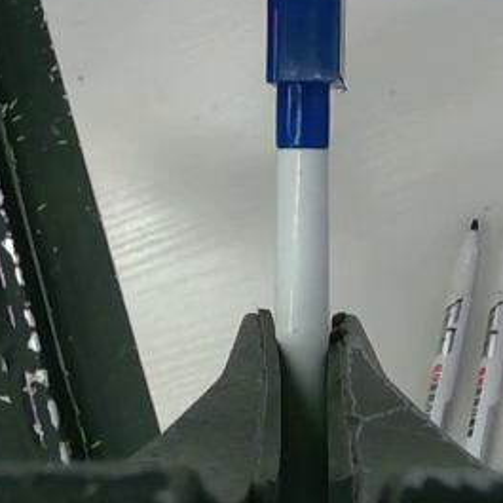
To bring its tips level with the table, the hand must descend one hundred eighty-one millimetres.
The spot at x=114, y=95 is zero millimetres above the table.
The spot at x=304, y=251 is two hundred twelve millimetres above the table.
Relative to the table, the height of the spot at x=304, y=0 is two hundred twenty-four millimetres.
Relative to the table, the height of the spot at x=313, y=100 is two hundred eighteen millimetres.
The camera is three hundred thirty millimetres above the table.
